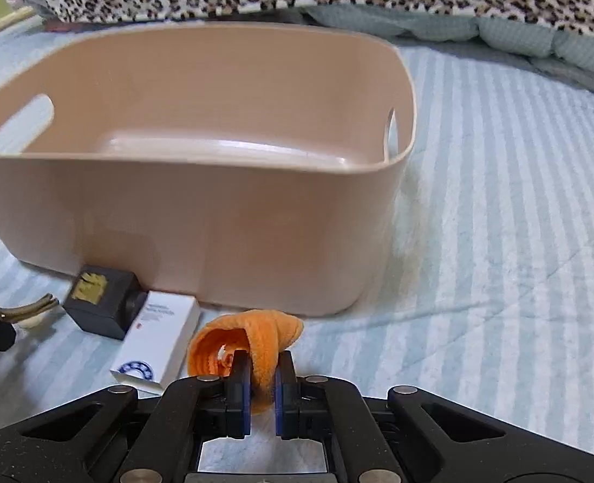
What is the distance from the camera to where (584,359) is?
20.7 centimetres

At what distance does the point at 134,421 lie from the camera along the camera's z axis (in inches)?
3.08

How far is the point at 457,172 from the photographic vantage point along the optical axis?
13.56 inches

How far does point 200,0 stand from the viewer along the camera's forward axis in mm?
634

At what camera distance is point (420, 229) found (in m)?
0.290

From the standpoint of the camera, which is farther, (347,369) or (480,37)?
(480,37)

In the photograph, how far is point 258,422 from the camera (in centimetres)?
18.8

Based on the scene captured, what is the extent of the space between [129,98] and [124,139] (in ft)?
0.145

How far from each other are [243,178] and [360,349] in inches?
4.68

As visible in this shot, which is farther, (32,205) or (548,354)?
(548,354)

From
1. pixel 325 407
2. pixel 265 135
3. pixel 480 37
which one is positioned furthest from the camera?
pixel 480 37

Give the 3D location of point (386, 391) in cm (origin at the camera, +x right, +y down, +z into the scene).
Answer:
(4.8, 7.8, 20.1)

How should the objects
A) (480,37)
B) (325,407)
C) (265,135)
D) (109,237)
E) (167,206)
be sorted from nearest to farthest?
(325,407) → (167,206) → (109,237) → (265,135) → (480,37)

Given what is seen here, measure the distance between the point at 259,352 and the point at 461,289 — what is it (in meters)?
0.180

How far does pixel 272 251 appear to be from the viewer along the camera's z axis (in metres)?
0.192

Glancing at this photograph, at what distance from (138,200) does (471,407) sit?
0.658ft

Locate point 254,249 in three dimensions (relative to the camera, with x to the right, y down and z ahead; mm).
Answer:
(-20, 4, 191)

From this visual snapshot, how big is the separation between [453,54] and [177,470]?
0.689 metres

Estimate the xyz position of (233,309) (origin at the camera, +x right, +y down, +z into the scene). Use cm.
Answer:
(-3.8, 4.0, 23.7)

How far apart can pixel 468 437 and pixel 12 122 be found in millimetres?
579

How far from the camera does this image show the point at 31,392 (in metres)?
0.190

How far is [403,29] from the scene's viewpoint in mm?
619

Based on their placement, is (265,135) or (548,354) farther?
(265,135)
